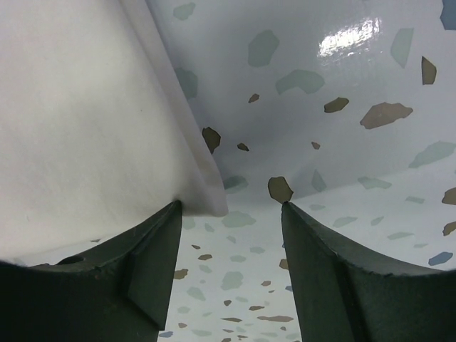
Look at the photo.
**What is the fingertip distance to the white cloth near (102, 142)? Answer in centimeters. Round it. Say it as you would aloud.**
Seven centimetres

